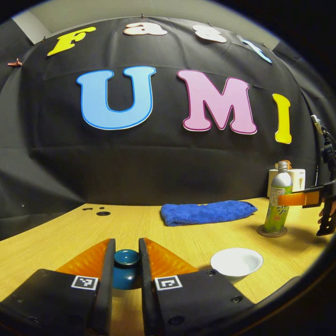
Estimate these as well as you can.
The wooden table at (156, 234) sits 37cm from the camera.
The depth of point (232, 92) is 58cm.
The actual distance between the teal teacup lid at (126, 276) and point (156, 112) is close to 59cm.
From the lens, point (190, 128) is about 59cm away.
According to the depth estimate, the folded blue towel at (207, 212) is 48cm from the camera.
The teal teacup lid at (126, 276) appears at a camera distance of 8cm.
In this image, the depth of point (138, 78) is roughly 52cm.
